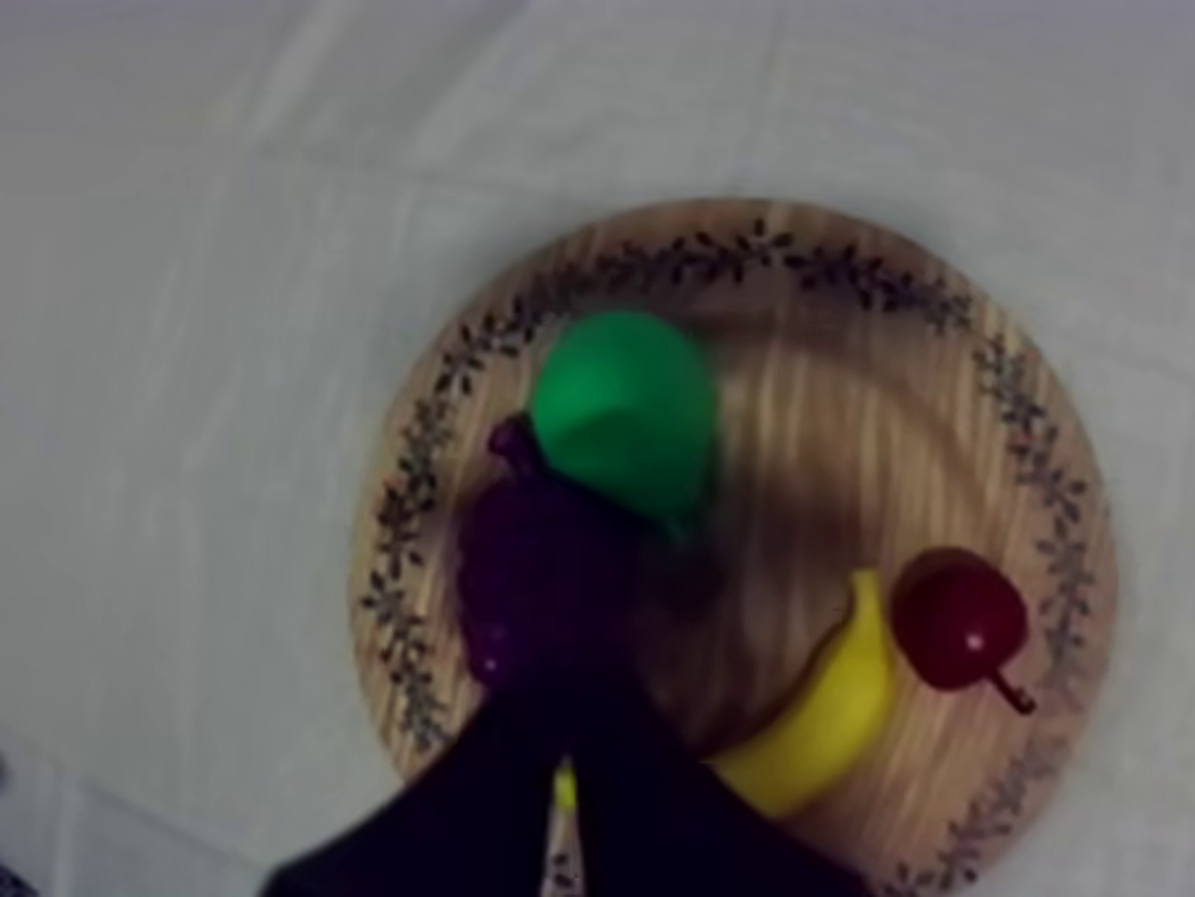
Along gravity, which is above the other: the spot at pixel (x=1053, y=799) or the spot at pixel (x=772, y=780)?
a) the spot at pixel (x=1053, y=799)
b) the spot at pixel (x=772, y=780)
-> b
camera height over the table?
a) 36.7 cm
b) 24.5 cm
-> a
